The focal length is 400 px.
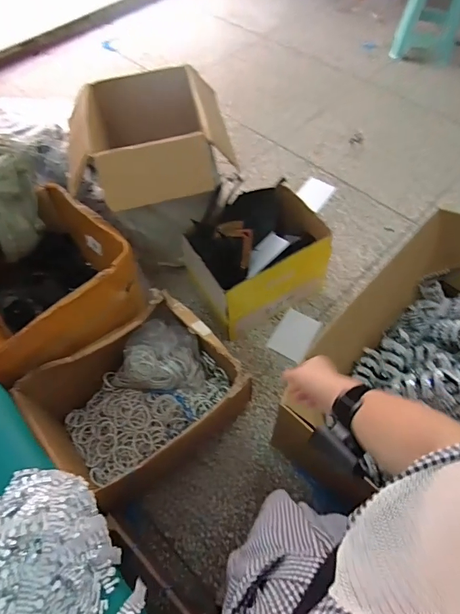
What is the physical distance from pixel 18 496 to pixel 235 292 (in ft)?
2.752

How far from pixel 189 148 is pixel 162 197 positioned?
17.6 centimetres

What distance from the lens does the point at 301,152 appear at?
2121mm

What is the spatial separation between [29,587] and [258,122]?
213.2 cm

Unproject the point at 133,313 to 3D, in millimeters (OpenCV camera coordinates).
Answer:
(-314, 20, 1313)

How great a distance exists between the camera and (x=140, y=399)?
4.162 ft

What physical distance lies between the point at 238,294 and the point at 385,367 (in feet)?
1.603

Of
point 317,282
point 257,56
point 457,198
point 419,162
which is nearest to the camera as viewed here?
point 317,282

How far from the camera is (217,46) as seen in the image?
96.68 inches

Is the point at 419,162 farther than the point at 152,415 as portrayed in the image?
Yes

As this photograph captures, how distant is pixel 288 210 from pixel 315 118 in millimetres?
898

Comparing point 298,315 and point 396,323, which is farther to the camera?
point 298,315

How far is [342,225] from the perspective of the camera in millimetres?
1761

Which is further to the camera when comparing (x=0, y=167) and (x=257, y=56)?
(x=257, y=56)

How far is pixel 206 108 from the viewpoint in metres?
1.321

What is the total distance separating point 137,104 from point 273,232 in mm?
1103

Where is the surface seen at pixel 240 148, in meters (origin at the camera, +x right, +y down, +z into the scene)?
(0.056, -0.820, 2.078)

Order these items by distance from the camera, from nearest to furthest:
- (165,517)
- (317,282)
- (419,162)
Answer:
1. (165,517)
2. (317,282)
3. (419,162)

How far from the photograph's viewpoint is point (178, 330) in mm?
1264

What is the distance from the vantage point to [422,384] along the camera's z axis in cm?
105.5

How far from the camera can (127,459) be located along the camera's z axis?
1181mm

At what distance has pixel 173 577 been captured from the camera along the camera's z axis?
1123 mm

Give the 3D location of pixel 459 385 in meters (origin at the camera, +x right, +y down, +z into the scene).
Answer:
(0.625, 0.214, 1.098)
